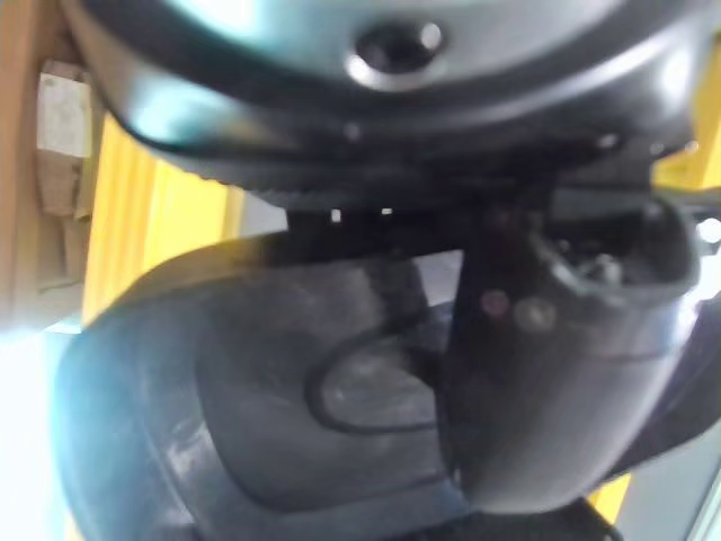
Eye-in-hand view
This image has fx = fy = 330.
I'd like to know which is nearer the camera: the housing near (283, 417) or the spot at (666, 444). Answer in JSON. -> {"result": "housing near (283, 417)"}
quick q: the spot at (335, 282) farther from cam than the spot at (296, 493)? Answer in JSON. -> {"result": false}
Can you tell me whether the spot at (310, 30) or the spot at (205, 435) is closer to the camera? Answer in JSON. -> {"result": "spot at (310, 30)"}
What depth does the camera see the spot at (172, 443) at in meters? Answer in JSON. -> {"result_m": 0.089}
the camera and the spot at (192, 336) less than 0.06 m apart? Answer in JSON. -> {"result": false}
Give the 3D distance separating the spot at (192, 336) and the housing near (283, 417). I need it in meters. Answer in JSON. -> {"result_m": 0.032}
